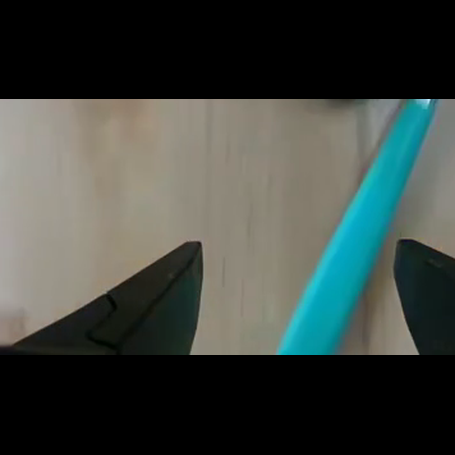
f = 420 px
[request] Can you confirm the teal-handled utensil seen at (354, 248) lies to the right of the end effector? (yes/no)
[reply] Yes
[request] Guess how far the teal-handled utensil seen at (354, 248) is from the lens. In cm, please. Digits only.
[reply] 14.8
